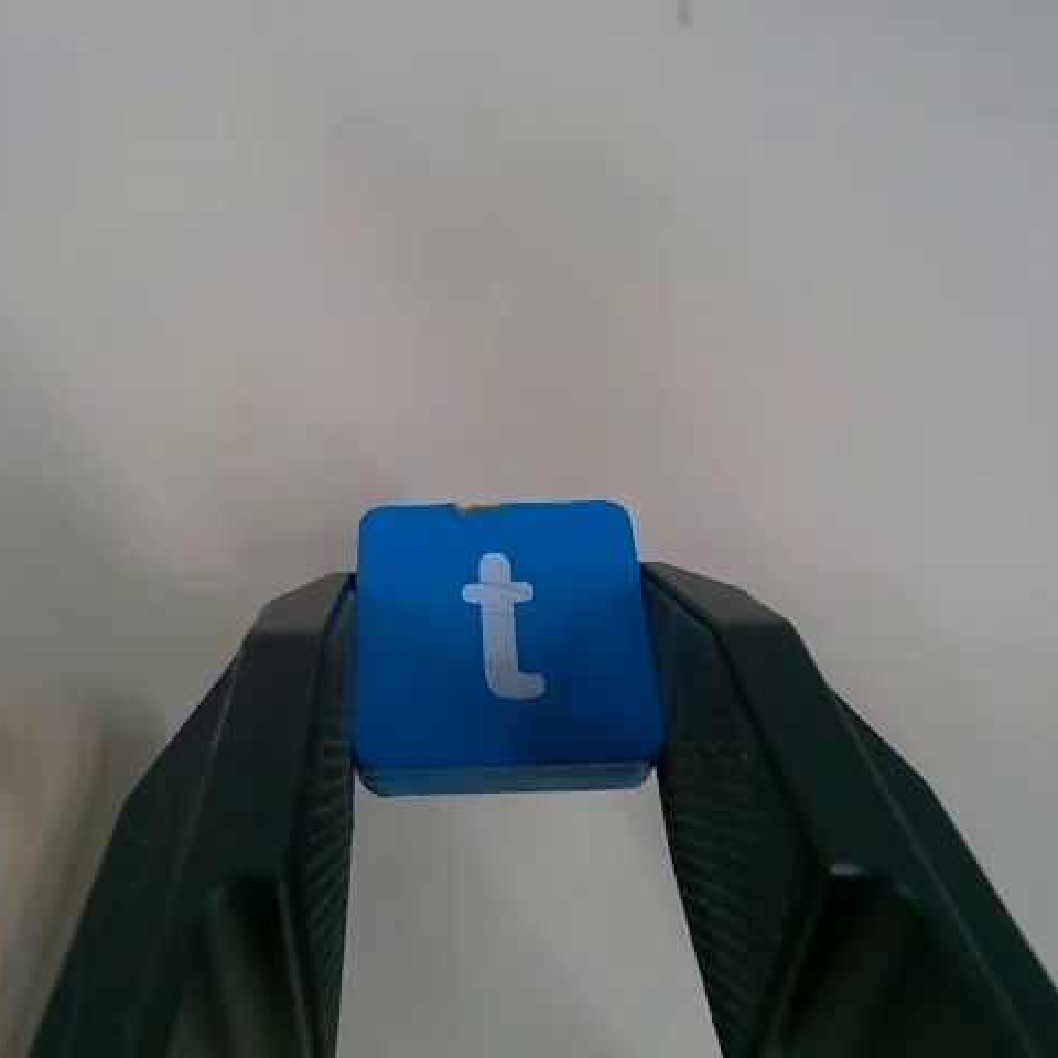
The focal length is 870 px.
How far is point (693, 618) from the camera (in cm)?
8.2
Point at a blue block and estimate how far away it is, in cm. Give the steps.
Pixel: (505, 673)
Edges: (502, 506), (509, 788)
Span in the image = sqrt((509 - 502)^2 + (788 - 506)^2) = 282 px
Actual span ≈ 3.3 cm
Depth = focal length * actual span / span in the image = 870 * 3.3 / 282 = 10.2 cm
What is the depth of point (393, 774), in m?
0.089
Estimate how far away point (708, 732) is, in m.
0.075
